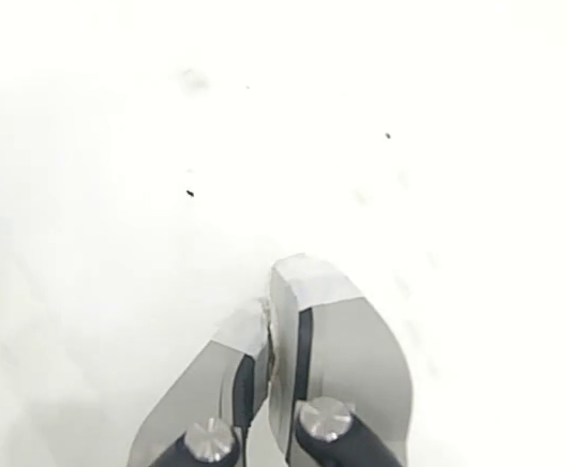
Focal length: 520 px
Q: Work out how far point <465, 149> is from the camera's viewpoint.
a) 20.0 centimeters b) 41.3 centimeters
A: a
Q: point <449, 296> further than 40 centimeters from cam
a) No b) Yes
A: a
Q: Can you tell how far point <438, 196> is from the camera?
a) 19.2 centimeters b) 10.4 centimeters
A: a
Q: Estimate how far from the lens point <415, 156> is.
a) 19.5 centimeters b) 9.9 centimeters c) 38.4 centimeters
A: a
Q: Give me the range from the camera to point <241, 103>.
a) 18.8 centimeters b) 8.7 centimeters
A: a
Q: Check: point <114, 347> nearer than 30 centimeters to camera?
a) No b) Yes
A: b
